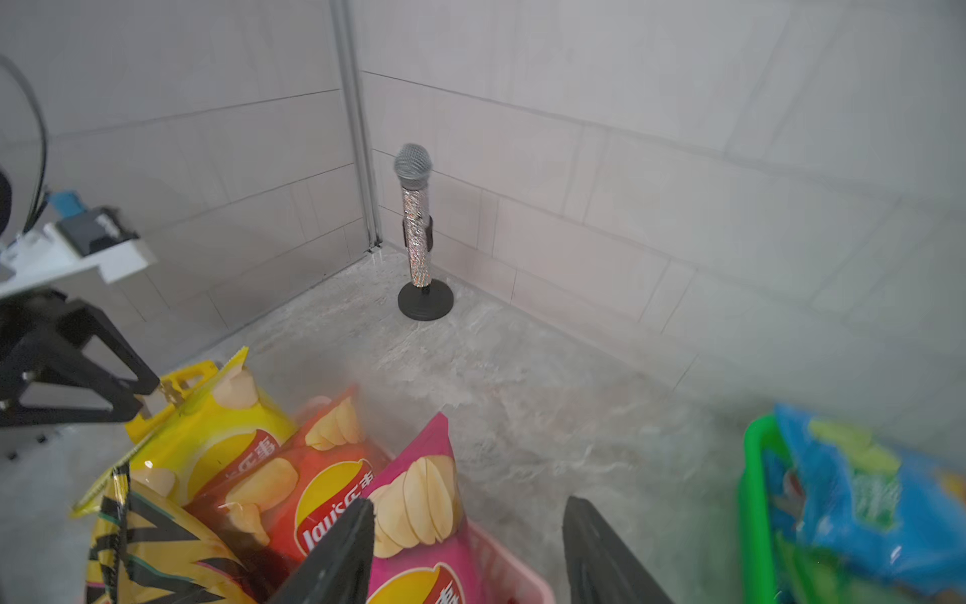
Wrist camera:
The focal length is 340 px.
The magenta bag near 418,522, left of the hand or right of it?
Left.
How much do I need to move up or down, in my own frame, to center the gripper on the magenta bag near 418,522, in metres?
Down by 0.145 m.
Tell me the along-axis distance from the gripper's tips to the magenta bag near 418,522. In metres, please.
0.095 m.
